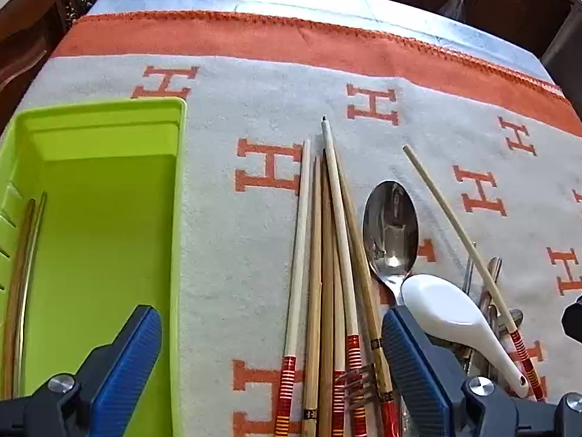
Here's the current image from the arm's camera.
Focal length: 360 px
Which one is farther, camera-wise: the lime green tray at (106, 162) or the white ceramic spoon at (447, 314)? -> The lime green tray.
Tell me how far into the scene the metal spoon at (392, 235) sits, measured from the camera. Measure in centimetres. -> 21 centimetres.
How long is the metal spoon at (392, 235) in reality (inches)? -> 3 inches.
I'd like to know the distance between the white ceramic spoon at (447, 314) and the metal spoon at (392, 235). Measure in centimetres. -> 6 centimetres.
